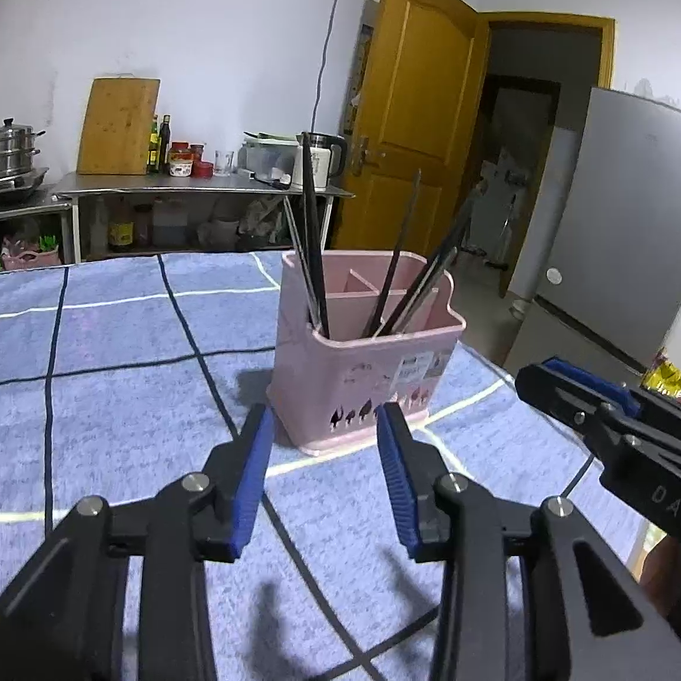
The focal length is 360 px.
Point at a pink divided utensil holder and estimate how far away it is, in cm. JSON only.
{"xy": [326, 389], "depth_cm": 26.0}
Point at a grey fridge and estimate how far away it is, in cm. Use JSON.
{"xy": [620, 267], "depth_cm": 80.1}
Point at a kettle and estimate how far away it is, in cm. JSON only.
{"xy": [329, 150], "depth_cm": 133.0}
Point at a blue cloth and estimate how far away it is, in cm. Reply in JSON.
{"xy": [136, 419], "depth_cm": 27.7}
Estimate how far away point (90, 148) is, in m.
1.176
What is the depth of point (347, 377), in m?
0.259
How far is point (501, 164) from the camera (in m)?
3.327
